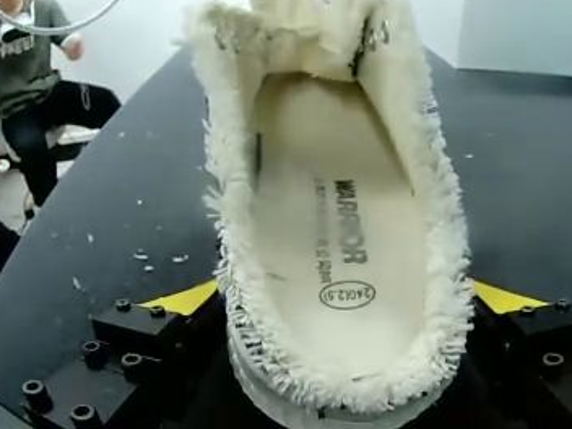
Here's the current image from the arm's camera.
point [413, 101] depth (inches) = 4.1
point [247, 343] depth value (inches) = 3.2
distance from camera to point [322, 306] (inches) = 4.0
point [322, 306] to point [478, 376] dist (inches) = 2.4
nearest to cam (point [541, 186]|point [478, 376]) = point [478, 376]
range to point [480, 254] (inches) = 5.4
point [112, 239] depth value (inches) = 6.5
